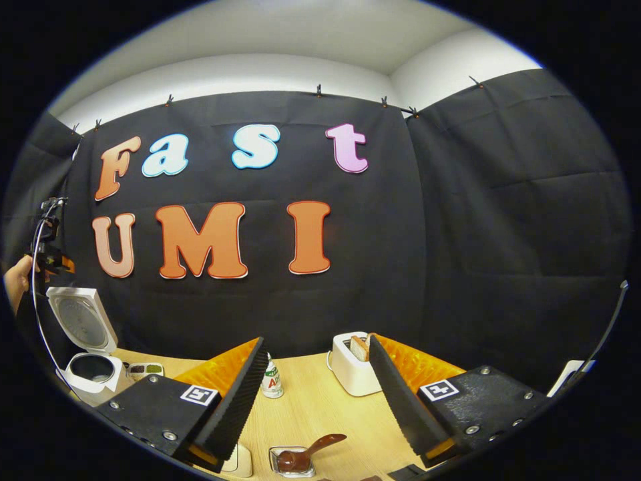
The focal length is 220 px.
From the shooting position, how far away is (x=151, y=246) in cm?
63.2

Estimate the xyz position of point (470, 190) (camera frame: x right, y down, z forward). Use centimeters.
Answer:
(59.8, -22.8, 67.7)

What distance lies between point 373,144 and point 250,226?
0.688 meters

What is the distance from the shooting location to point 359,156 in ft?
2.825

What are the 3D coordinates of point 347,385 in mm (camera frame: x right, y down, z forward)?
(79, 455, 460)

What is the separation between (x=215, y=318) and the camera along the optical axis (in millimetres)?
699

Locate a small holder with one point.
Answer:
(310,471)

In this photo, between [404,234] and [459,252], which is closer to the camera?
[459,252]

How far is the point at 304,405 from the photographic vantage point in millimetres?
413

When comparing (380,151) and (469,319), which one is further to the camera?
(380,151)

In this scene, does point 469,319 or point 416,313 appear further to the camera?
point 416,313

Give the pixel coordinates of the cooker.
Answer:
[87, 365]

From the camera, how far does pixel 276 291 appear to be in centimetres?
76.2

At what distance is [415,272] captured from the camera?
909mm

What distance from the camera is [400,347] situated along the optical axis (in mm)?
112

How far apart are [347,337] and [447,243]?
592 millimetres

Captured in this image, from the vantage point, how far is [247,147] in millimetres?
738

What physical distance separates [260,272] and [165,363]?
60.8 cm

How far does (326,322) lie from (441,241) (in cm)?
62.2
